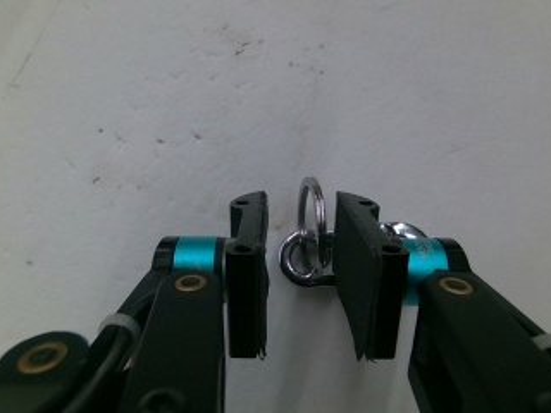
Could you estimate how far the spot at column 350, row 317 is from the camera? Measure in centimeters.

8.9 cm.

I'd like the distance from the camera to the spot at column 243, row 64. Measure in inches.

5.7 in.

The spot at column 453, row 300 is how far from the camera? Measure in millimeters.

67 mm.

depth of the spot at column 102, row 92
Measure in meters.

0.147 m.

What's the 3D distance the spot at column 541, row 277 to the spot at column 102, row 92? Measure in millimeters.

169 mm.

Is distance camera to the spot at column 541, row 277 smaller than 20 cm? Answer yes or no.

Yes.

